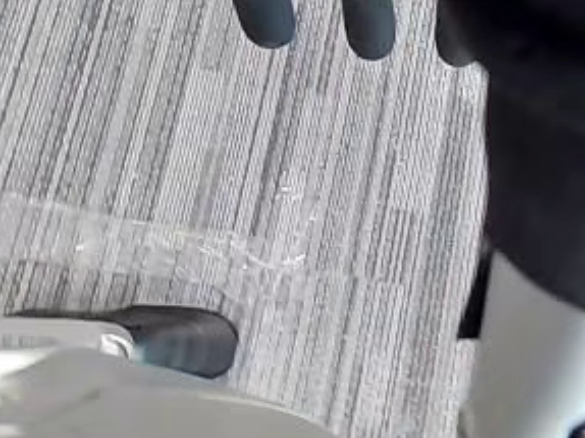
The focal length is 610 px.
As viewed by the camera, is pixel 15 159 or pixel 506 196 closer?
pixel 506 196

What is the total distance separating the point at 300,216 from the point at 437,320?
17.8 centimetres

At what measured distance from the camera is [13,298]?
24.24 inches

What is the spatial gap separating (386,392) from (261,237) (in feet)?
0.65

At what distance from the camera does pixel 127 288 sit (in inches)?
24.29

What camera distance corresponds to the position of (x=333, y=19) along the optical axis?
2.095 feet

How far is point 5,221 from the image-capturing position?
61.7cm

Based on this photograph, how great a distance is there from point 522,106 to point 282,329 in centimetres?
59.5

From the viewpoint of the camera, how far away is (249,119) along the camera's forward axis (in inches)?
24.75

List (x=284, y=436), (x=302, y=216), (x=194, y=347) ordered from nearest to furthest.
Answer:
1. (x=284, y=436)
2. (x=194, y=347)
3. (x=302, y=216)

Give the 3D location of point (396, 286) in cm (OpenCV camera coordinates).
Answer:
(10.7, 7.0, 63.7)

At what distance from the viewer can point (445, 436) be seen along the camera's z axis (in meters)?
0.63

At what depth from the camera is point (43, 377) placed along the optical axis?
252 mm

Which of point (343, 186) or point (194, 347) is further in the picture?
point (343, 186)

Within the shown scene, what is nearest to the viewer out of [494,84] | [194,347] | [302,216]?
[494,84]

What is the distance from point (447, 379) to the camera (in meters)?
0.64

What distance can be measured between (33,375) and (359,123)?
44.5 cm

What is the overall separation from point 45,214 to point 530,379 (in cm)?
60.2

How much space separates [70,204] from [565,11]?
2.021 ft

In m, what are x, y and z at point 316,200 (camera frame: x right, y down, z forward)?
(0.026, -0.019, 0.632)

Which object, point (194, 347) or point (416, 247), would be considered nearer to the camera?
point (194, 347)

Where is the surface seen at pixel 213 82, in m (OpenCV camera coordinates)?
(-0.075, -0.135, 0.629)

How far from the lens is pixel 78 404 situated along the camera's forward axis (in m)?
0.21
